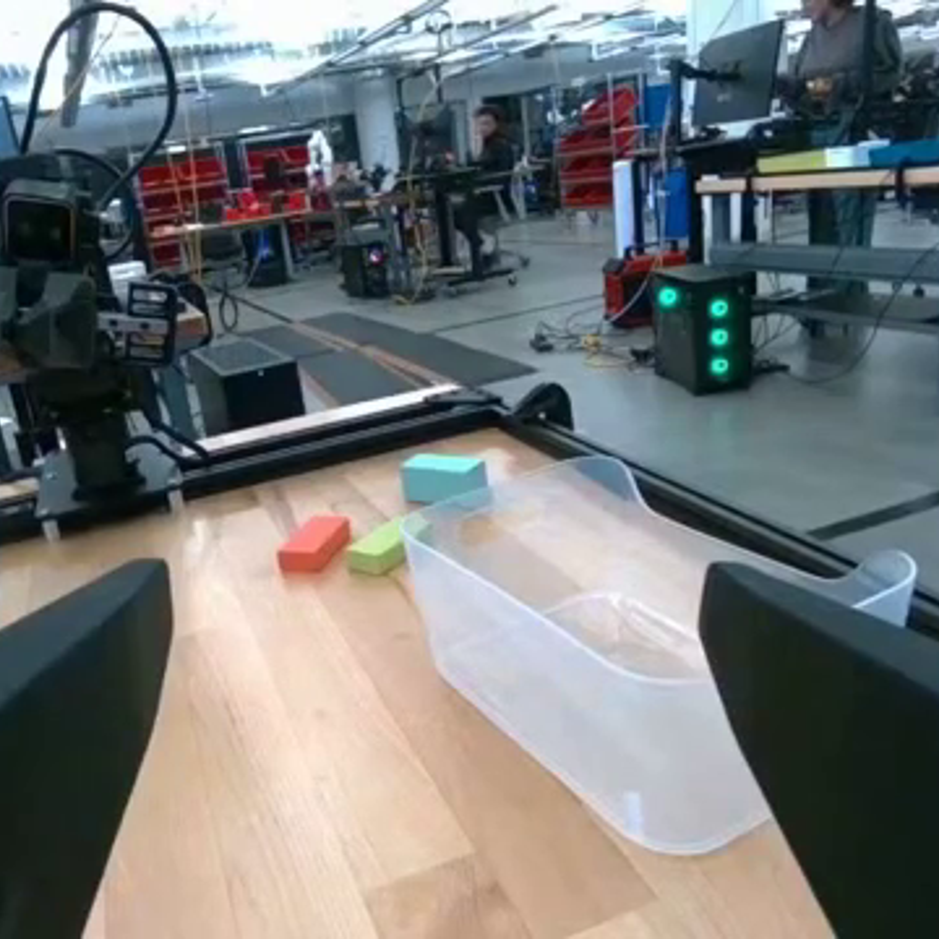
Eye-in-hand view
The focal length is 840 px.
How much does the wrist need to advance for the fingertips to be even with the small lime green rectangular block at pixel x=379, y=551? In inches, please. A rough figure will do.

around 16 inches

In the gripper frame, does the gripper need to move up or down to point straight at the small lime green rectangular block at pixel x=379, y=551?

down

